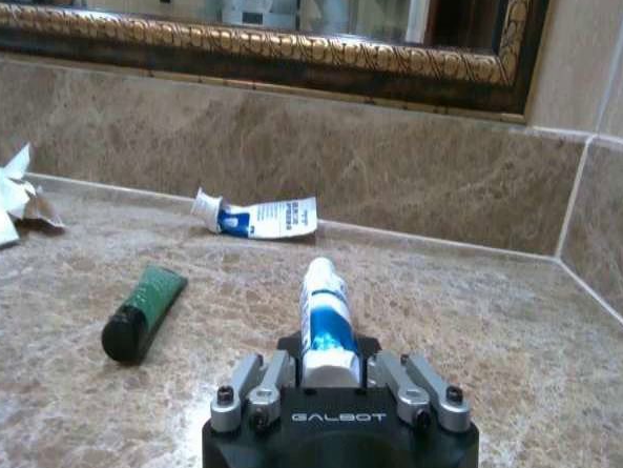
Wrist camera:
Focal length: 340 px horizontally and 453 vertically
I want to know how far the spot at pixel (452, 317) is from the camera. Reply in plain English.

About 317mm from the camera.

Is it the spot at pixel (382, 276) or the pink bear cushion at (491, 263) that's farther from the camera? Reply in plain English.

I don't see the pink bear cushion anywhere in the frame.

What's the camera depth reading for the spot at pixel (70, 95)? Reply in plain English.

I'd estimate 484mm.

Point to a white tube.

(256, 217)

